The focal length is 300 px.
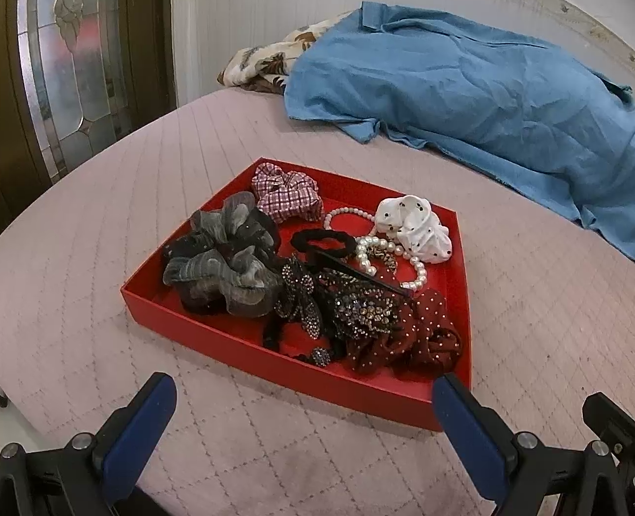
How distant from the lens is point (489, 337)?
0.232 metres

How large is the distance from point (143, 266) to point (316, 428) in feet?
0.527

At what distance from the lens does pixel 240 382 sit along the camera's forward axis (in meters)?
0.176

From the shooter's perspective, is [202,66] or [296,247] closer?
[296,247]

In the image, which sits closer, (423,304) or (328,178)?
(423,304)

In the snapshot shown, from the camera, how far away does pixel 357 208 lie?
0.343 m

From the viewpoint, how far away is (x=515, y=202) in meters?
0.454

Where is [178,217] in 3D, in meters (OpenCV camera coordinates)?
(-0.150, -0.047, 0.302)

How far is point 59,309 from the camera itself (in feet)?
0.645

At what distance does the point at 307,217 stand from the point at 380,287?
0.150m

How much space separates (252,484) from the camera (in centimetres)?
13.4

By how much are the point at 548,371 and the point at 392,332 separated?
18.3cm

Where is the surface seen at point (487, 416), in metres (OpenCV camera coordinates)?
(0.052, 0.046, 0.071)

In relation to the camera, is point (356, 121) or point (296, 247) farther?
point (356, 121)

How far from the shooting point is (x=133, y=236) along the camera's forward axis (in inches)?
10.74

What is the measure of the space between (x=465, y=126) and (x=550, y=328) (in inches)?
17.17

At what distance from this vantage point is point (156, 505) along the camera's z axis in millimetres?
111
